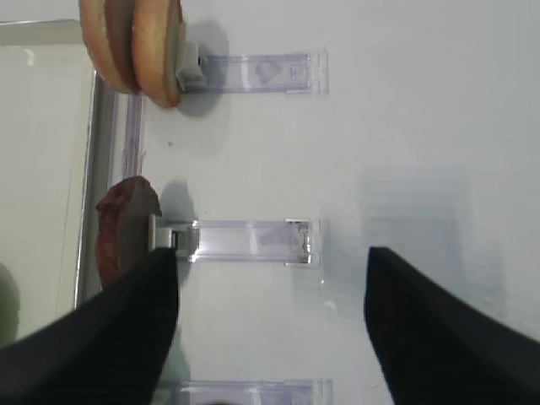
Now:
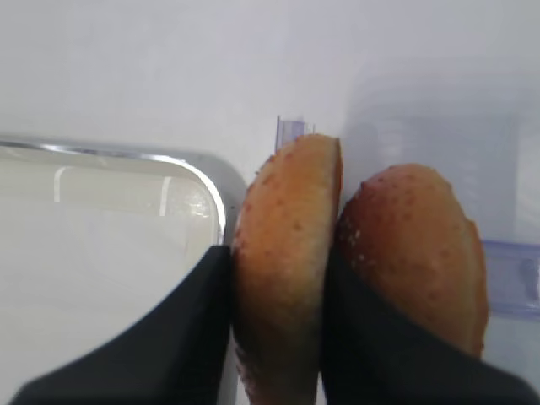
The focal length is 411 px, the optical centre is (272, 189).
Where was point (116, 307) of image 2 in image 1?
[41, 120]
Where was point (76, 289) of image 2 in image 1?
[17, 113]
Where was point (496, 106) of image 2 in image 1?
out of view
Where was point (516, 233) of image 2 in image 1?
[253, 51]
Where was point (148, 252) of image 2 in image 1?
[60, 87]
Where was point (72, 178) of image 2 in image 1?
[17, 52]
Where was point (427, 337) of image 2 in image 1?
on the gripper
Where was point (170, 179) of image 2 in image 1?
[72, 45]
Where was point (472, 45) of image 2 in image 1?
out of view
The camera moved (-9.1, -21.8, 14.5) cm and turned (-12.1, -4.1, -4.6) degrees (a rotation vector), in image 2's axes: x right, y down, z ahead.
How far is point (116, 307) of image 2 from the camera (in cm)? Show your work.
Match in image 1: (41, 120)
Lens distortion: small
Corrected for the turn = (41, 120) rotated by (12.1, 4.1, 4.6) degrees = (75, 12)
Disparity in y = 12 - 307 = -295 px
Pixels from centre = 12 - 189 = -177 px
Depth = (focal length * move down - pixels from centre * move ahead) / disparity = (411 * (-21.8) - (-177) * 14.5) / (-295) = (-8959.8 - (-2566.5)) / (-295) = -6393.3 / (-295) = 21.7 cm
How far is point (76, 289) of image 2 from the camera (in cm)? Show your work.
Match in image 1: (17, 113)
Lens distortion: small
Corrected for the turn = (17, 113) rotated by (12.1, 4.1, 4.6) degrees = (51, 3)
Disparity in y = 3 - 289 = -286 px
Pixels from centre = 3 - 189 = -186 px
Depth = (focal length * move down - pixels from centre * move ahead) / disparity = (411 * (-21.8) - (-186) * 14.5) / (-286) = (-8959.8 - (-2697)) / (-286) = -6262.8 / (-286) = 21.9 cm
